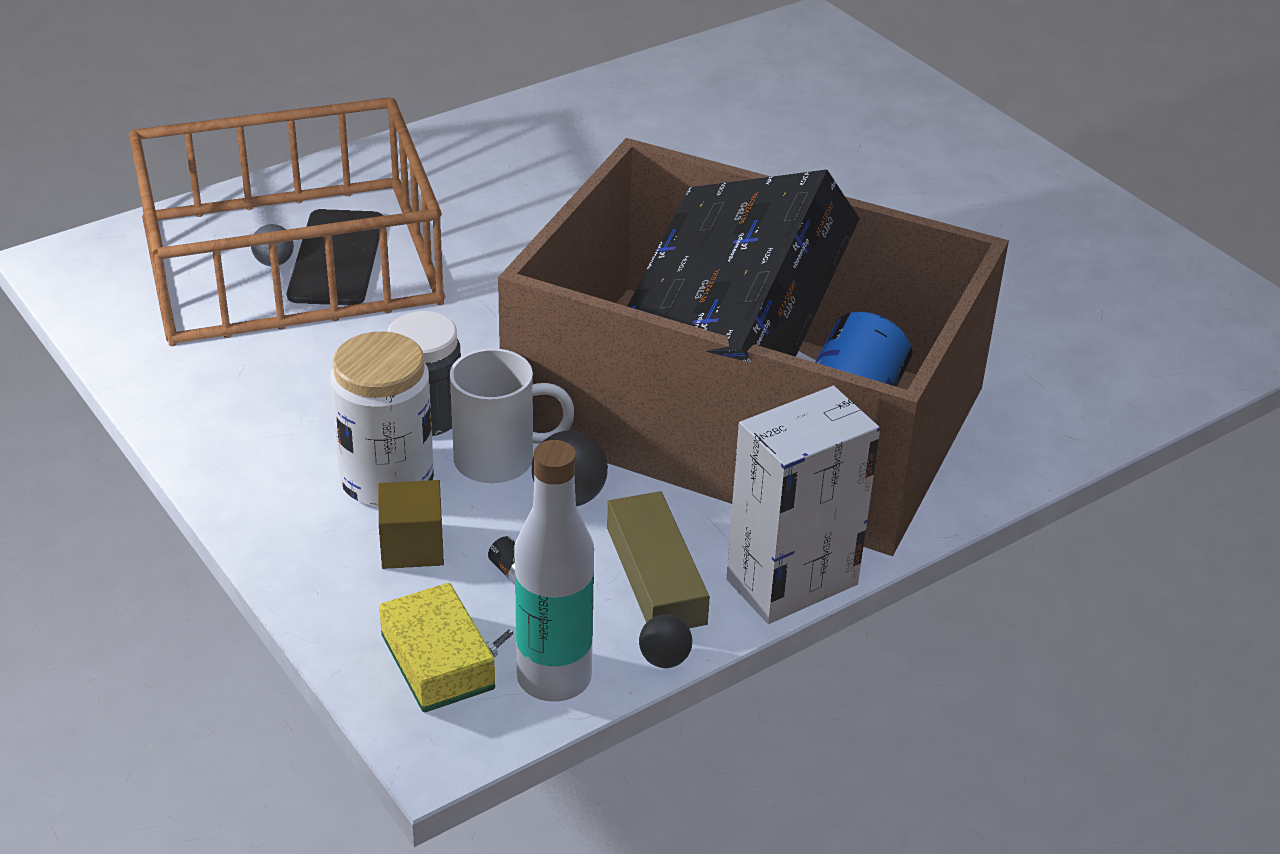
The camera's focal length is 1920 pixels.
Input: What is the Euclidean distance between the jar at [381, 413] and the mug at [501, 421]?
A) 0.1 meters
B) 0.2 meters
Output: A)
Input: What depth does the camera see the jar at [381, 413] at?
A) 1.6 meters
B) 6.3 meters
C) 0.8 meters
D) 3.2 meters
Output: A)
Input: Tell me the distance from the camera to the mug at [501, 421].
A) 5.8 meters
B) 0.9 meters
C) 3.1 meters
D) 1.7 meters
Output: D)
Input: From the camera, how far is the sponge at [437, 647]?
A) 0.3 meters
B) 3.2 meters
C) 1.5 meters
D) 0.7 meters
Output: C)
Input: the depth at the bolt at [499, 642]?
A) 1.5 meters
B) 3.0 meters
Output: A)
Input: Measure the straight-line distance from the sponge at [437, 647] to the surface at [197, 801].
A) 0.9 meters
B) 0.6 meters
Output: A)
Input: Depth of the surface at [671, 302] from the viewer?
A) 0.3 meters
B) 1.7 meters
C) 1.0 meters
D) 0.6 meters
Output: B)
